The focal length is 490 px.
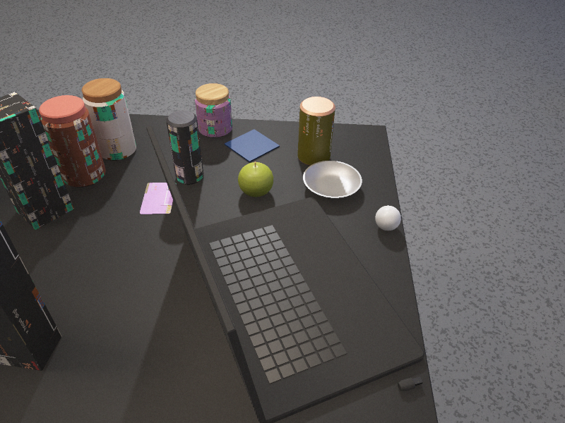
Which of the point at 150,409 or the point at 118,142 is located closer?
the point at 150,409

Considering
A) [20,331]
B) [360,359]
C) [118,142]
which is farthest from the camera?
[118,142]

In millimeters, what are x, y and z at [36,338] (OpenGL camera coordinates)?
(-310, -161, -612)

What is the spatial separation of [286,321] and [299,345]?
1.68 inches

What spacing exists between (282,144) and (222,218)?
25.0cm

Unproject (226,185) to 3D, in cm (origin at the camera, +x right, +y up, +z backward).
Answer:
(-10.6, 5.0, -91.7)

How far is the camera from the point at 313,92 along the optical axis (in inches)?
103.84

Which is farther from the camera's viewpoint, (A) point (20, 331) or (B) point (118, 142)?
(B) point (118, 142)

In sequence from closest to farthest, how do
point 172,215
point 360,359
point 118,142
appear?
point 360,359
point 172,215
point 118,142

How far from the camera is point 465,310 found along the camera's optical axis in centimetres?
159.9

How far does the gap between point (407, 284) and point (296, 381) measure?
0.242 metres

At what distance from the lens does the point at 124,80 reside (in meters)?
2.695

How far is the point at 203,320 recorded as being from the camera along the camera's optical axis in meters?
0.696

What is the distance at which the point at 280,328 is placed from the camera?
67.3 centimetres

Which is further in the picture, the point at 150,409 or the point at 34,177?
the point at 34,177

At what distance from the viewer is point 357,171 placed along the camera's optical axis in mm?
919

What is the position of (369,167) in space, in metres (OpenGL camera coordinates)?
(0.172, 0.088, -0.964)

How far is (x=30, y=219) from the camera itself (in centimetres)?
80.5

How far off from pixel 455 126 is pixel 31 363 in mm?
2227

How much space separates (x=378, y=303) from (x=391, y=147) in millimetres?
1661

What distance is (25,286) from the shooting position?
57.6cm

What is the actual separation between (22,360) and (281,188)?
1.638 feet

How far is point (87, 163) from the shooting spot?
34.37 inches
